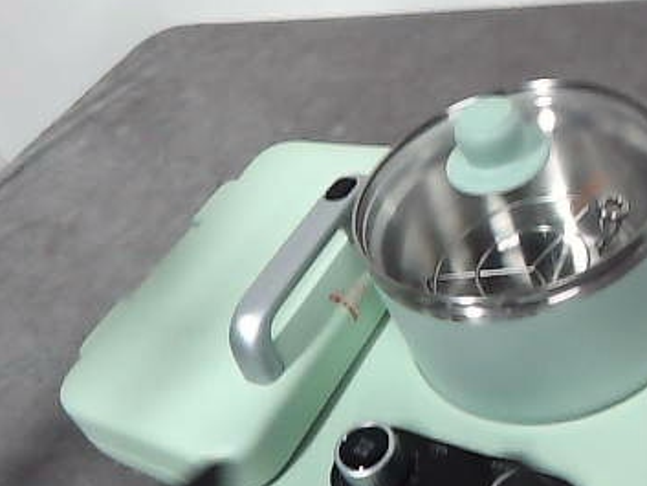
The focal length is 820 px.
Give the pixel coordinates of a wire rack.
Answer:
(523,261)

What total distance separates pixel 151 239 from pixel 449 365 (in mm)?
430

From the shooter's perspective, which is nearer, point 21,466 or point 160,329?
point 160,329

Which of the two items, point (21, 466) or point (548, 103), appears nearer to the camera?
point (548, 103)

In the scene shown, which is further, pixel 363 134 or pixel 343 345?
pixel 363 134

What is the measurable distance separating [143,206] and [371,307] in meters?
0.389

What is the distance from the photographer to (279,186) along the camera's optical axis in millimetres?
581

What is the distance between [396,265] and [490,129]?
90 millimetres

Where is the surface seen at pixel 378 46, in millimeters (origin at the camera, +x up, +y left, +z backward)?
(202, -57, -861)

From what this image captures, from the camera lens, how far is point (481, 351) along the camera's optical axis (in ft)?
1.213

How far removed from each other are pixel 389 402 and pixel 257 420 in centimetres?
7.2

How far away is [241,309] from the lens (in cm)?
43.9

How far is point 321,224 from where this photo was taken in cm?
46.8

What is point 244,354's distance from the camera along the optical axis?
43.7cm

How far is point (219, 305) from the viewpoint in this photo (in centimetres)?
51.0

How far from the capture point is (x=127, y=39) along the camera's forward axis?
1.198 m

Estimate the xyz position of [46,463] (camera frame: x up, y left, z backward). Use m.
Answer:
(-0.158, 0.198, -0.596)

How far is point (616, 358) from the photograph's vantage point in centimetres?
36.8
